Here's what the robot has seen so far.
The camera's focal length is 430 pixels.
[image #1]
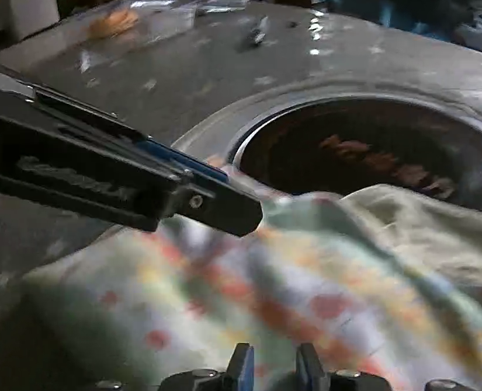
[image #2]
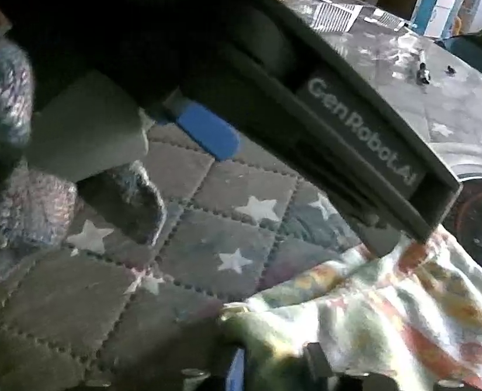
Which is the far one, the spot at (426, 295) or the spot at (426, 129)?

The spot at (426, 129)

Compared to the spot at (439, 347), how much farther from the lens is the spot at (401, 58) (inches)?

About 14.7 inches

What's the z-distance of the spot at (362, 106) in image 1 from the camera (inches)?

About 15.8 inches

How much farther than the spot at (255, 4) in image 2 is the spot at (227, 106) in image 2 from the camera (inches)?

About 0.9 inches

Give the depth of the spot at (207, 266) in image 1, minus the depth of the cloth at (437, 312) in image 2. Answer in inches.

1.3 inches

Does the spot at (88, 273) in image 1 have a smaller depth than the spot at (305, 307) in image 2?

No

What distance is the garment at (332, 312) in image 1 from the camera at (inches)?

About 7.1 inches

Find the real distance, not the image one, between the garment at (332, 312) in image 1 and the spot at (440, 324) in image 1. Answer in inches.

About 2.0 inches

